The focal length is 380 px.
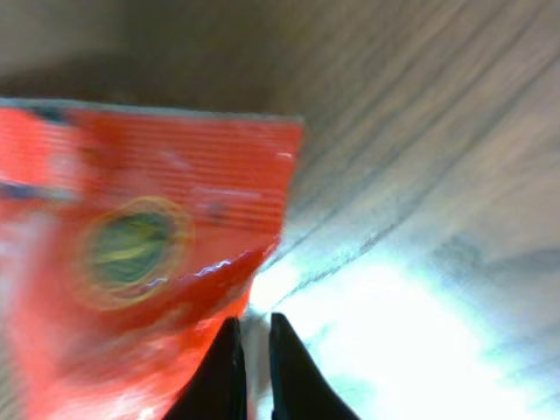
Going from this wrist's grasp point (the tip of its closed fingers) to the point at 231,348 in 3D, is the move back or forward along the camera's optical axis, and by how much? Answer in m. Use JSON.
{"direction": "back", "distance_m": 0.018}

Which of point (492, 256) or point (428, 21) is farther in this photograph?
point (492, 256)

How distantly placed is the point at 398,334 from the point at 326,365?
0.03 meters

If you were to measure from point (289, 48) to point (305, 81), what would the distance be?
0.01 metres

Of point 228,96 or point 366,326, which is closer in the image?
point 228,96

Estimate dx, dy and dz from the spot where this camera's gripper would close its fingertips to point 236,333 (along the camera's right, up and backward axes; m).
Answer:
(-0.001, 0.007, 0.012)

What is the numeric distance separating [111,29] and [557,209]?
0.514ft

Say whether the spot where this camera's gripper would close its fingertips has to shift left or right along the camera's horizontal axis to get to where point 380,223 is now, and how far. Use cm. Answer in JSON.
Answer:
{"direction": "right", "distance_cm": 4.3}

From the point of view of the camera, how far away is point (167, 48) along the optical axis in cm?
11.6

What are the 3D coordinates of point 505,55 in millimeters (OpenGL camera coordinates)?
(68, 47, -120)

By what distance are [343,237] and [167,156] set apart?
2.60 inches

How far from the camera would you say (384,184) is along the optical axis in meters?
0.13

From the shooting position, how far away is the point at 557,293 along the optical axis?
5.59 inches

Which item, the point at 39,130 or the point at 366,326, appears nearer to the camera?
the point at 39,130

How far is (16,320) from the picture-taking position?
13.7cm

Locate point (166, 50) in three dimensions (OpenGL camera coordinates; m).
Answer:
(-0.036, 0.050, -0.116)

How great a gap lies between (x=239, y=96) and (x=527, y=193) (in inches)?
3.94

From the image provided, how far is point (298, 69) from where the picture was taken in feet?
0.39

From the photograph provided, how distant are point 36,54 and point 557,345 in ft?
0.68

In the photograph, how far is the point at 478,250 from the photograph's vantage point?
13.7 centimetres

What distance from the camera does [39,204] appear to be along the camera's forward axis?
126 millimetres

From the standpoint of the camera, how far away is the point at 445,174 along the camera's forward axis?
0.13 m

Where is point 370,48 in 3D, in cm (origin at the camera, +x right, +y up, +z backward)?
(2.7, 5.0, -11.8)

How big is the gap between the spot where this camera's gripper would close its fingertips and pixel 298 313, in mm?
50

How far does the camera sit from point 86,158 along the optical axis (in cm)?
12.1
